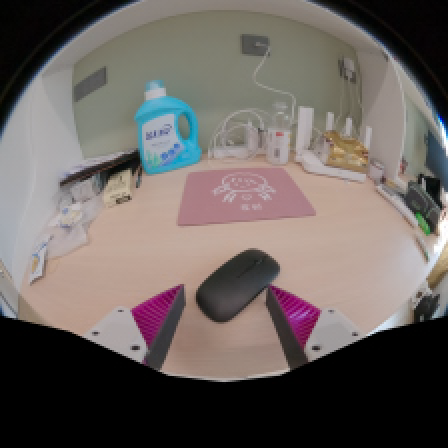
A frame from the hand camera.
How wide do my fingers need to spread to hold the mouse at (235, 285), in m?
0.05 meters.
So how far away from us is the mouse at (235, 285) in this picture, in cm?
18 centimeters.
